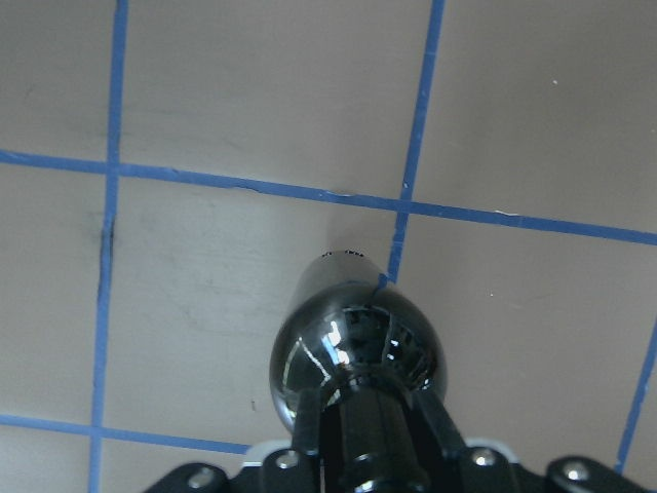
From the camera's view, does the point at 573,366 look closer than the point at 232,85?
No

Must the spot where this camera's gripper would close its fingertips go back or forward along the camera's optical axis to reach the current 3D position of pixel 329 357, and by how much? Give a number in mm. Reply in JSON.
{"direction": "forward", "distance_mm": 23}

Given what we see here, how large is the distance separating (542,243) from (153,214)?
1.053ft

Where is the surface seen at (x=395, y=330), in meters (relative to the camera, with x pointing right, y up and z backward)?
(0.025, -0.034, -0.193)

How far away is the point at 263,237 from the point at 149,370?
0.505 ft

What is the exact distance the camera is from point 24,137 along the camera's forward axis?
374 millimetres

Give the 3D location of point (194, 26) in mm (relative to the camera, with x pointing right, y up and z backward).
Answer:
(-105, 167, -361)

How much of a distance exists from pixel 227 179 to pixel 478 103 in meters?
0.208

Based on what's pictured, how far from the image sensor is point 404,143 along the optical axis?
1.242 ft

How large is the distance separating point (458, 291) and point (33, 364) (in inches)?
14.56

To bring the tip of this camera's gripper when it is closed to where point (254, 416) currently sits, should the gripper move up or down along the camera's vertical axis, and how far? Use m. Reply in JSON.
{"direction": "down", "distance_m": 0.092}

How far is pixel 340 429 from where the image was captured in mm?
140

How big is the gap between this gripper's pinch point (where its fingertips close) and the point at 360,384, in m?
0.011

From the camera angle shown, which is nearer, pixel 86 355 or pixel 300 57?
pixel 300 57

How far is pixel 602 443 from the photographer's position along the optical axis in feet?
1.401

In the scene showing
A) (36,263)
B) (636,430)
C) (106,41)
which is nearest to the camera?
(106,41)

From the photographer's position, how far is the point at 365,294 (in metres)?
0.205

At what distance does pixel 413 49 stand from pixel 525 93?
0.311ft

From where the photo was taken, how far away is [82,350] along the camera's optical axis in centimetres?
40.6

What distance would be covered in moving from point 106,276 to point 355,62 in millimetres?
267

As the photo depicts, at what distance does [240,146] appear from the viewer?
37.7 cm

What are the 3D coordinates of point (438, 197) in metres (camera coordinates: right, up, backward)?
(0.086, 0.039, -0.386)

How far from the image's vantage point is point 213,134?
37.5 cm

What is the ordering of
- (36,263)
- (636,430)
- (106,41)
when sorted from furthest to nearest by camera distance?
(636,430) → (36,263) → (106,41)

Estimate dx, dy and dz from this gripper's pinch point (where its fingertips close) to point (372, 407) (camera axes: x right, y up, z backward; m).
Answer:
(0.000, 0.008, 0.013)

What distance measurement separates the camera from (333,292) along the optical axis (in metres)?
0.209
